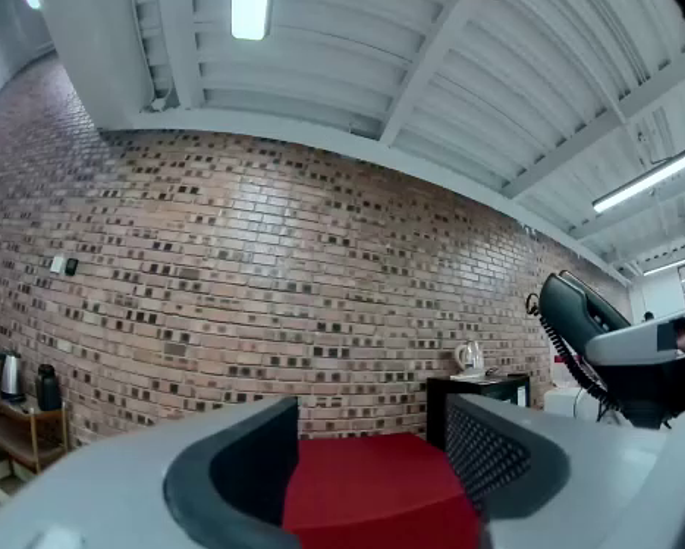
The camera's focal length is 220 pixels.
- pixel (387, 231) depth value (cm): 135
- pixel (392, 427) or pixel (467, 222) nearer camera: pixel (392, 427)
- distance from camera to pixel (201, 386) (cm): 85
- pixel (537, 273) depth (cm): 163
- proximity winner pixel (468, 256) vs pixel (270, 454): pixel (270, 454)
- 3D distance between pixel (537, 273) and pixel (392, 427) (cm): 192
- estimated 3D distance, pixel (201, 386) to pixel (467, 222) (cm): 199
